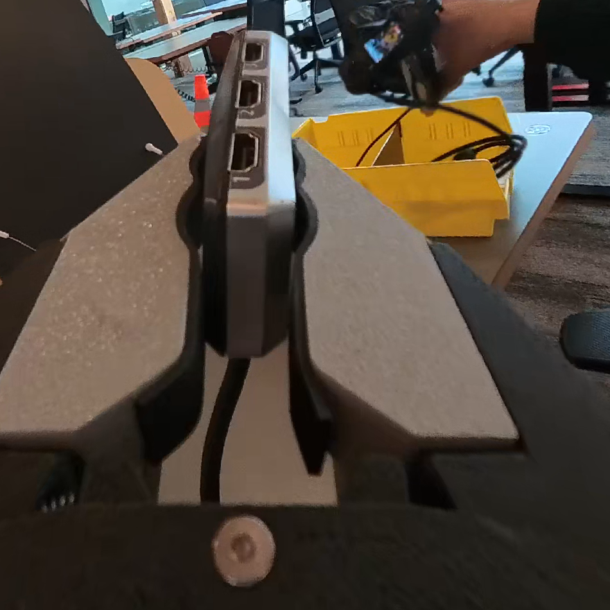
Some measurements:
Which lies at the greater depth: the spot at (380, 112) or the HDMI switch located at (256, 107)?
the spot at (380, 112)
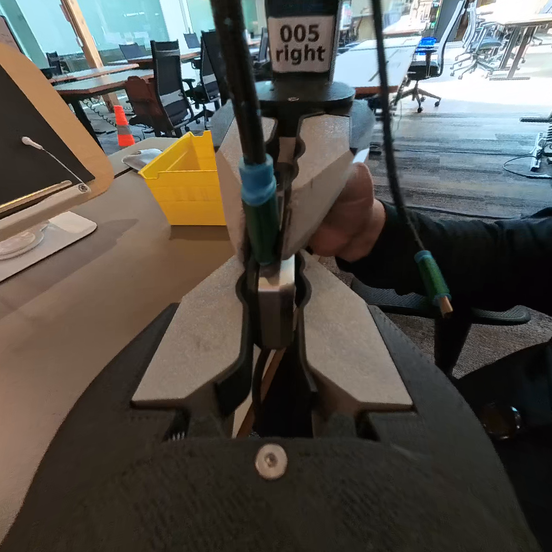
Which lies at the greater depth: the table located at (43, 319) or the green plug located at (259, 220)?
the table
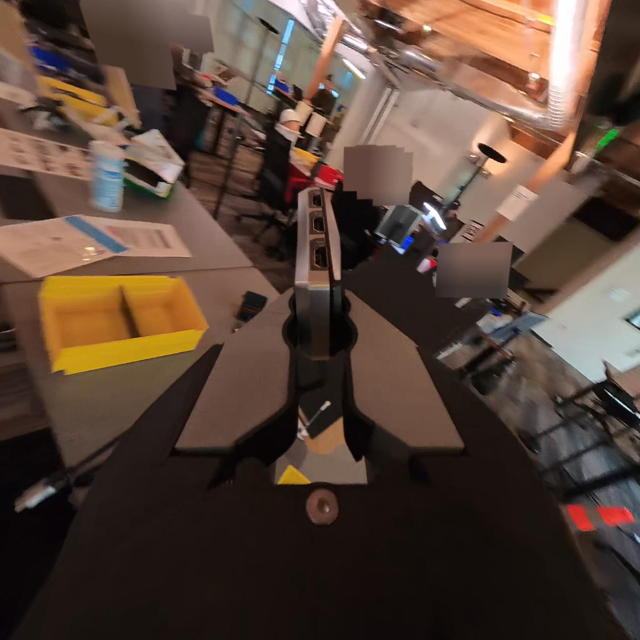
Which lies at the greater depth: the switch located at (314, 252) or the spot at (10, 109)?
the spot at (10, 109)
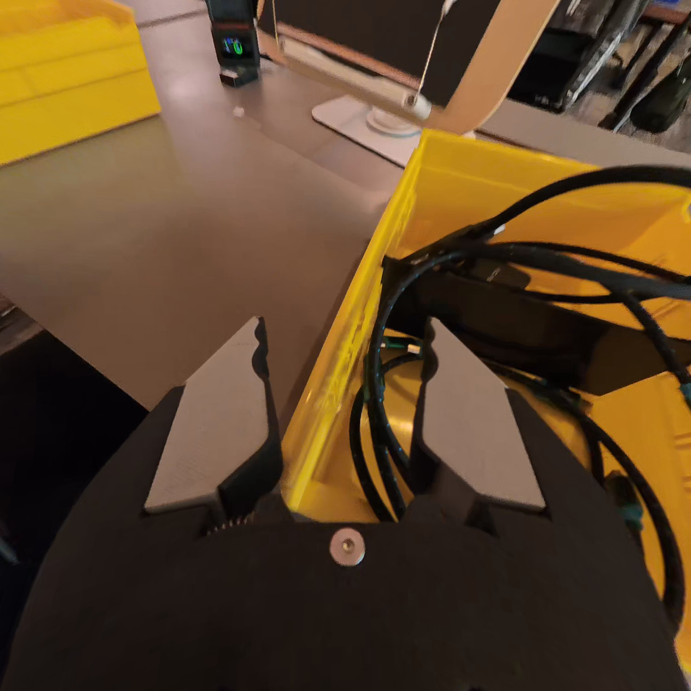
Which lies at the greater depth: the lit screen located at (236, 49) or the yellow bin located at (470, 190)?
the lit screen
